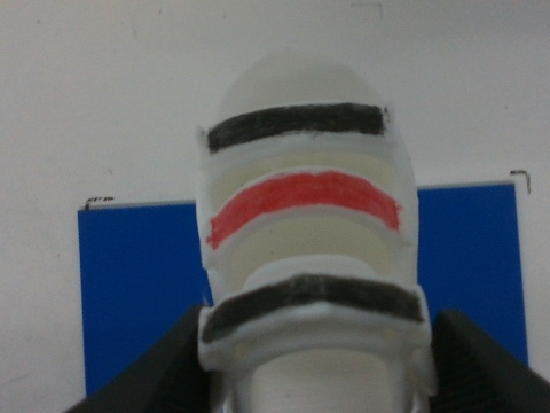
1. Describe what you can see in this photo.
A pale gripper part with black and red stripes rises from the bottom of the view. Behind it, a flat blue rectangle lies against a plain white surface, with small dark marks near its upper corners.
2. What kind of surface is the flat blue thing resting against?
A white surface
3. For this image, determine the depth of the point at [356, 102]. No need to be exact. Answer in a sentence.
Measured from the camera, the point at [356, 102] is 23 centimetres away.
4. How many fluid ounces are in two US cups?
16 fluid ounces
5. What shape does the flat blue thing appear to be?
It appears to be a rectangle, partly hidden from view.
